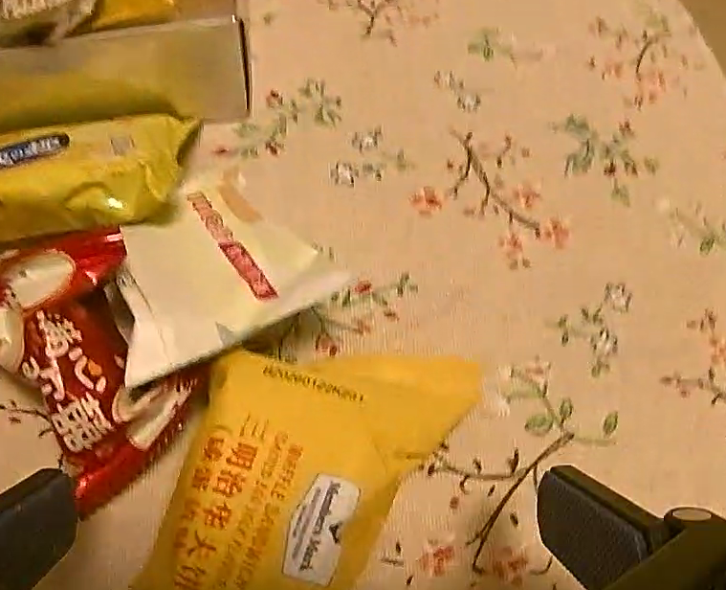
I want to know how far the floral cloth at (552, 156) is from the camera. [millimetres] roughly 255 millimetres
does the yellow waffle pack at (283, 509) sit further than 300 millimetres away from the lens no
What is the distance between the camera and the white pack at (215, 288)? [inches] roughly 7.4 inches
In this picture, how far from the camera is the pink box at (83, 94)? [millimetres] roughly 234 millimetres
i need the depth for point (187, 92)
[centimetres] roughly 24.3 centimetres
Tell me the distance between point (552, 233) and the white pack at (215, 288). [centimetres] roughly 11.6 centimetres
